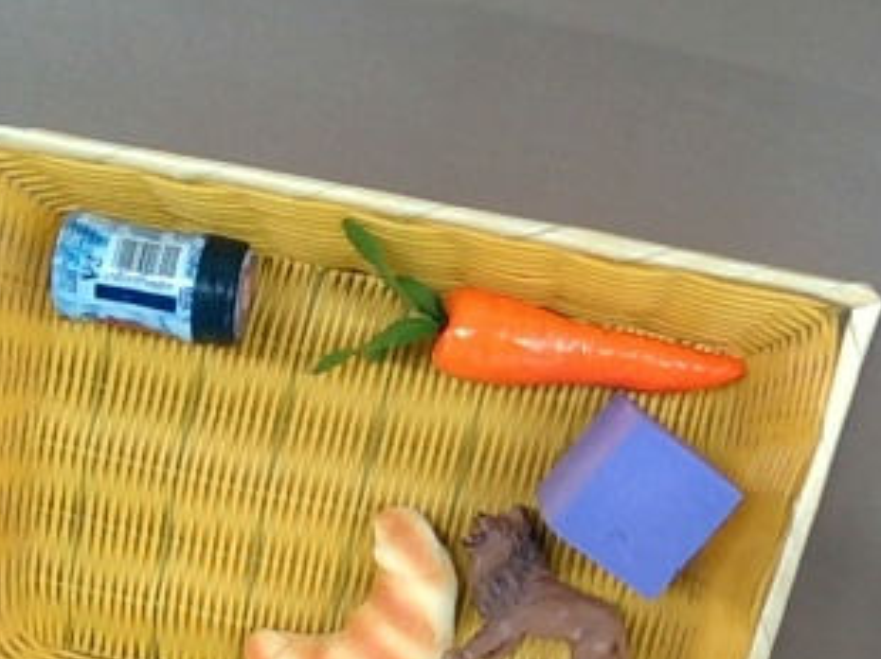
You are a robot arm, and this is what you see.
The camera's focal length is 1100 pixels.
In this photo, the way the toy lion must go, left or right, to reach the yellow basket at column 1, row 521 is left.
Vertical direction in the photo, the yellow basket at column 1, row 521 to the croissant: down.
Which way the purple block at column 640, row 492 moves to reach the croissant, left or right in the image: left.
In this photo, the way the purple block at column 640, row 492 must go, left or right, to reach the small dark jar is left.
